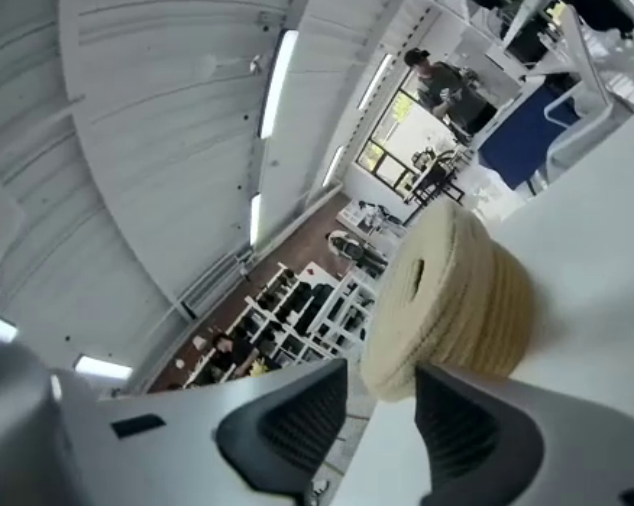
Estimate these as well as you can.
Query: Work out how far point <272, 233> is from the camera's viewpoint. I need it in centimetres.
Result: roughly 533 centimetres
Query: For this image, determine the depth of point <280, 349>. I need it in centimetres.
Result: roughly 383 centimetres
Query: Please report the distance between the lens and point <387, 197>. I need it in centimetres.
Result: roughly 475 centimetres
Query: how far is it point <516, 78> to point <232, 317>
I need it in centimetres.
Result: roughly 727 centimetres
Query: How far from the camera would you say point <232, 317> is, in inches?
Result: roughly 171 inches
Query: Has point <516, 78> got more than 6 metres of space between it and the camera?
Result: no
